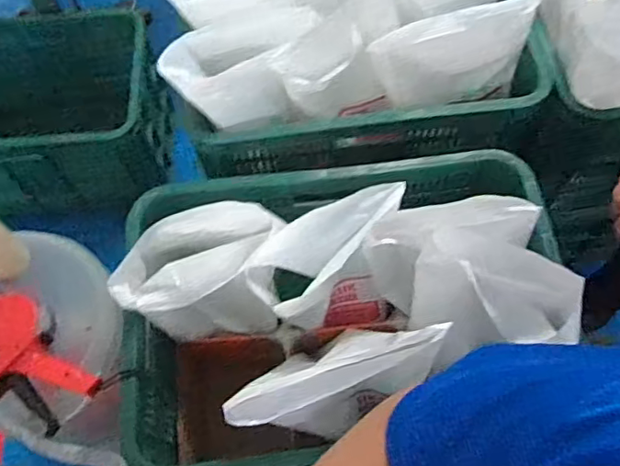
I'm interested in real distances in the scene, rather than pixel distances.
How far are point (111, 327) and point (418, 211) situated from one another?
41.1 cm

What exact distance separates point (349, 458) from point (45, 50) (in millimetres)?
1461

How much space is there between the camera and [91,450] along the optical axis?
0.665 metres

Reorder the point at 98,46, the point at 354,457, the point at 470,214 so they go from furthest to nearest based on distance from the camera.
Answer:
the point at 98,46
the point at 470,214
the point at 354,457

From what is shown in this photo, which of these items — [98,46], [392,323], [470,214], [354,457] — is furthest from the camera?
[98,46]

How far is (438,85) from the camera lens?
2.728 ft

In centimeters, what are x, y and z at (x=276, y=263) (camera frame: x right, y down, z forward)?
(-3.9, 3.7, 65.9)

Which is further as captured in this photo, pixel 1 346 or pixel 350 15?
pixel 350 15

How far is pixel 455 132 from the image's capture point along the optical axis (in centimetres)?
84.4

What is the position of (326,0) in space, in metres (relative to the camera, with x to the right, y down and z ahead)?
(0.024, -0.323, 0.791)

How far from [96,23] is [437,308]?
130.1 centimetres

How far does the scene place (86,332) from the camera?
0.695 m

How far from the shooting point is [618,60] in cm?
76.8

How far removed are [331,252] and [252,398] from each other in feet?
0.667

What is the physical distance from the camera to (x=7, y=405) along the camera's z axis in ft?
2.088

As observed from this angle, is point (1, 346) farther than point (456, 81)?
No

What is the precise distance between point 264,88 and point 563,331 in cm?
50.5

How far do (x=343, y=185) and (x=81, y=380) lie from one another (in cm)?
39.6

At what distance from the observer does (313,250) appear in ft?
2.195

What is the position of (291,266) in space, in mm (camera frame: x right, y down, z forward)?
(-22, 40, 665)

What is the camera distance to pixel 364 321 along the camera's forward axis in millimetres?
778

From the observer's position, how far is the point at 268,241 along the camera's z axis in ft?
2.117
